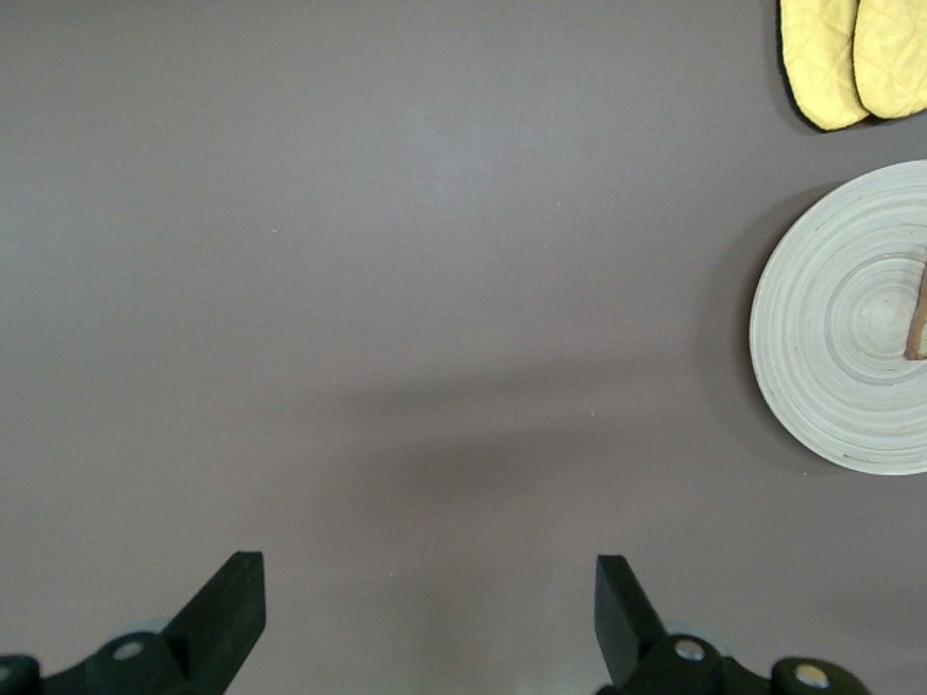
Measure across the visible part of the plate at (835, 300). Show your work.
True size ~ 26.2 cm
Opposite edges: (838, 188), (838, 462)
Apparent size = 462 - 188 = 274 px
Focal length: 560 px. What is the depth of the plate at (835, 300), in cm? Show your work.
Distance from the camera = focal length * true size / apparent size = 560 * 26.2 / 274 = 53.5 cm
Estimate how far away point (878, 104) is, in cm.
49.7
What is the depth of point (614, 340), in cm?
56.1
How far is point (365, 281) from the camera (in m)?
0.55
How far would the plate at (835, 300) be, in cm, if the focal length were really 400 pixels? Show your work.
Distance from the camera = focal length * true size / apparent size = 400 * 26.2 / 274 = 38.2 cm
